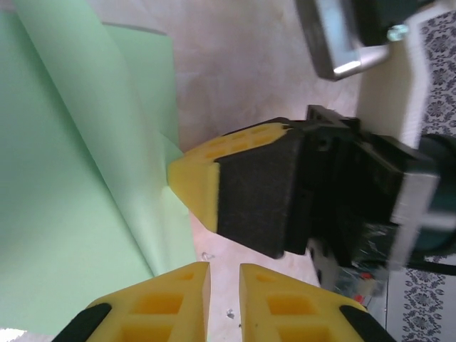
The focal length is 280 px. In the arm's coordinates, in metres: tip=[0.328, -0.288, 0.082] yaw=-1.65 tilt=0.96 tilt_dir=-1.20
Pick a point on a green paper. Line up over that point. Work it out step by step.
Green paper: pixel (70, 252)
Where the gripper would land: (120, 237)
Error right in the image: about -0.023 m
Error up in the image: about -0.001 m
Image right, in the arm's axes = (cos(yaw), sin(yaw)) = (cos(-1.65), sin(-1.65)) = (-0.079, -0.997)
Image up, in the arm's axes = (-sin(yaw), cos(yaw)) = (0.997, -0.079)
Move = error right * image right + error up * image up = -0.023 * (-0.079, -0.997) + (-0.001) * (0.997, -0.079) = (0.001, 0.023) m
Target = tip + move = (0.328, -0.288) + (0.001, 0.023) = (0.329, -0.265) m
Distance to move = sqrt(0.001^2 + 0.023^2) = 0.023 m
Lined up to begin with (within 0.02 m)? 0.023 >= 0.02, so no
